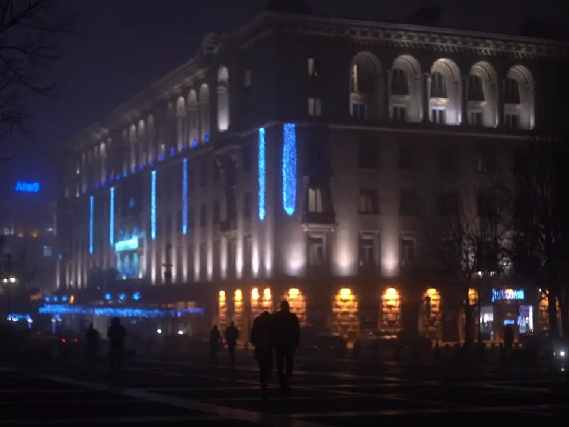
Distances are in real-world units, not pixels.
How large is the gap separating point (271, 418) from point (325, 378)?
49.0ft

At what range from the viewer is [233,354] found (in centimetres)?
5088

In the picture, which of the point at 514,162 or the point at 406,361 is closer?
the point at 406,361

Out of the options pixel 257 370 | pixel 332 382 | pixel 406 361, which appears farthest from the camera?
pixel 406 361

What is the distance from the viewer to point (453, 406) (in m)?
24.9

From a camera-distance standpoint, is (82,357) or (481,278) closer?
(82,357)

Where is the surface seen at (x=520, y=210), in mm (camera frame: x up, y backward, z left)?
(133, -56796, -11763)

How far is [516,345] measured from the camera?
221 ft

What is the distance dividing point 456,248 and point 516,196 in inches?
411

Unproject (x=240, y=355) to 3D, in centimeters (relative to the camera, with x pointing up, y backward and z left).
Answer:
(-801, -6410, 246)

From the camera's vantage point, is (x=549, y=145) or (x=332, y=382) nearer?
(x=332, y=382)

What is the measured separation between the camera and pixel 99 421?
834 inches

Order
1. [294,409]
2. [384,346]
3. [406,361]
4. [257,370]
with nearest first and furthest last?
[294,409] < [257,370] < [406,361] < [384,346]

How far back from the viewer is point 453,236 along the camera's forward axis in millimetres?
68024

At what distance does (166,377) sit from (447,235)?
35723 millimetres

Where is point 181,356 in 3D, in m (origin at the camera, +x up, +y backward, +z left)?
(-7.89, -62.86, 5.69)

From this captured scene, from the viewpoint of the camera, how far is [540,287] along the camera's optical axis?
5772 cm

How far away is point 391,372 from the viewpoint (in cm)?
4212

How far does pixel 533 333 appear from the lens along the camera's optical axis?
74925mm

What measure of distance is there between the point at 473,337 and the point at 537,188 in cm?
2326

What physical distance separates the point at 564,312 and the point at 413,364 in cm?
1120

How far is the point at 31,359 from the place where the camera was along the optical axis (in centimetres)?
5300

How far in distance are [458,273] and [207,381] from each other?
138 ft
